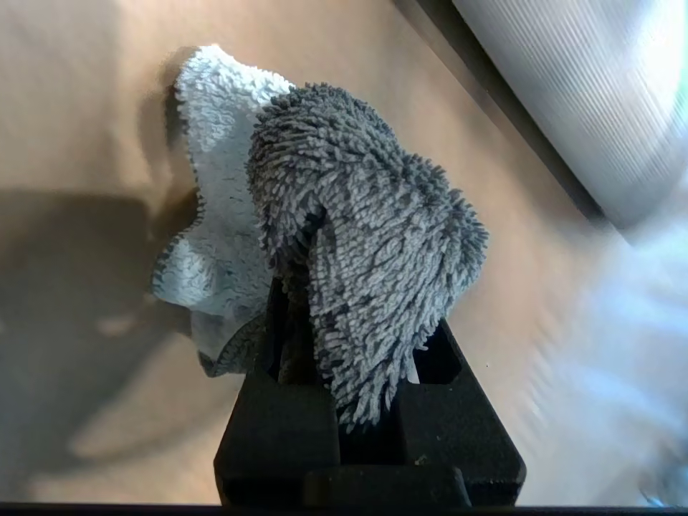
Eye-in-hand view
Work out how far the spot at (622, 431) is from the camera's viewpoint. Reply in plain English.
The spot at (622, 431) sits about 72.7 cm away.

is the spot at (43, 438) closer than 47 cm to the camera
Reply YES or NO.
YES

Is the spot at (389, 110) or is the spot at (271, 36) the farther one from the camera? Reply in plain English.
The spot at (389, 110), by depth.

